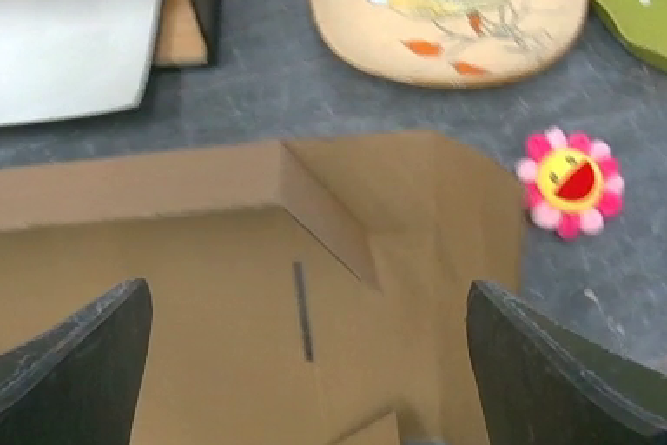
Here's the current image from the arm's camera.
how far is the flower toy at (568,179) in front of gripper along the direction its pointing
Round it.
Around 19 cm
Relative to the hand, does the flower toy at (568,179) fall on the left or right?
Right
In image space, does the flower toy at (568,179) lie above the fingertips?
Yes
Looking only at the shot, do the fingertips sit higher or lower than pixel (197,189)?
Lower
